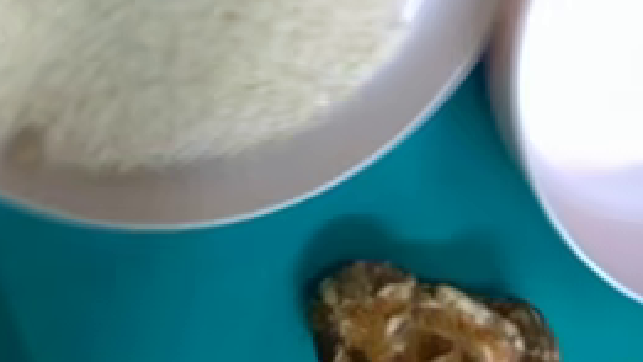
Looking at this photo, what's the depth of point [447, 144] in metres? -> 0.231m
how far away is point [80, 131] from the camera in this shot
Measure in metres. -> 0.207m
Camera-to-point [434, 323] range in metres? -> 0.225m
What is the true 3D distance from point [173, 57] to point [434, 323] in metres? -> 0.100m
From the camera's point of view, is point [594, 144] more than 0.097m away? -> yes
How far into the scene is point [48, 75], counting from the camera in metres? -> 0.203m
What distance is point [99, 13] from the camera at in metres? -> 0.202m
